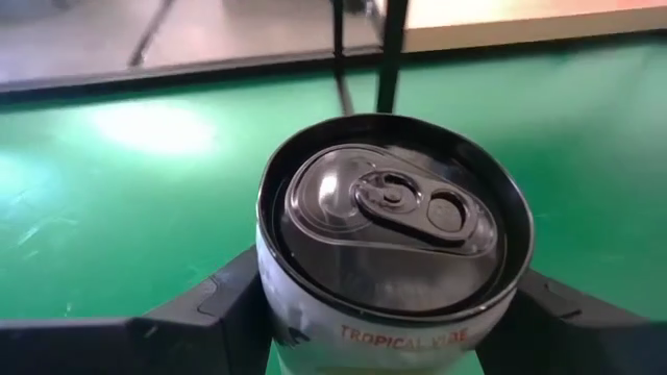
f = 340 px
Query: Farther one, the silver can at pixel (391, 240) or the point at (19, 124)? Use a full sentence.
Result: Seen from the camera, of the silver can at pixel (391, 240) and the point at (19, 124) the further one is the point at (19, 124).
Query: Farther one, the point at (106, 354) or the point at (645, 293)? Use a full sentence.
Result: Seen from the camera, of the point at (106, 354) and the point at (645, 293) the further one is the point at (645, 293).
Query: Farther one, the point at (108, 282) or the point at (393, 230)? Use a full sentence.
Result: Seen from the camera, of the point at (108, 282) and the point at (393, 230) the further one is the point at (108, 282).
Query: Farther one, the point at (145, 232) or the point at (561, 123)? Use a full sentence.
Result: Seen from the camera, of the point at (145, 232) and the point at (561, 123) the further one is the point at (561, 123).
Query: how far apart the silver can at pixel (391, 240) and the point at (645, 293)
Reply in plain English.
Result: Straight-line distance, the silver can at pixel (391, 240) to the point at (645, 293): 25.8 cm.
